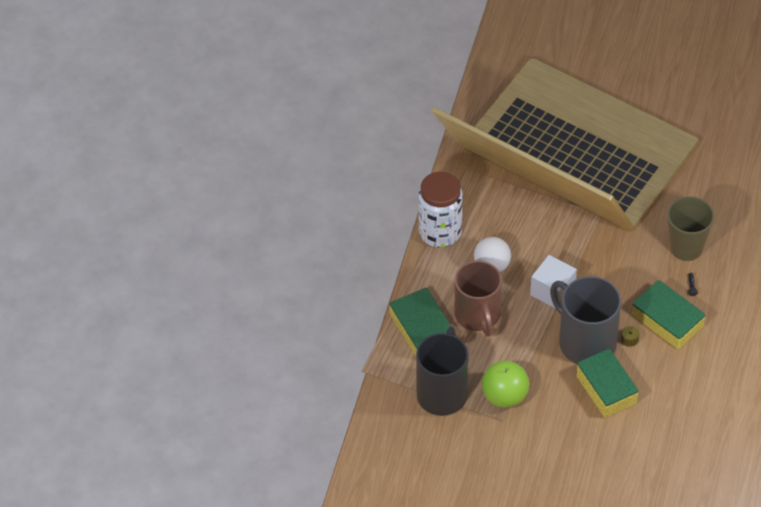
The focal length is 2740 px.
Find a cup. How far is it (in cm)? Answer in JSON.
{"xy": [689, 226], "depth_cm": 425.6}
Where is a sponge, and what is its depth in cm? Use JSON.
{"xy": [418, 317], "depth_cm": 415.1}
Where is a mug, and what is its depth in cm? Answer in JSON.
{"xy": [478, 296], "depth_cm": 420.3}
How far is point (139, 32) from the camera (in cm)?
535.2
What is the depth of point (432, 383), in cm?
401.7
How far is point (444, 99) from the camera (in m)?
5.24
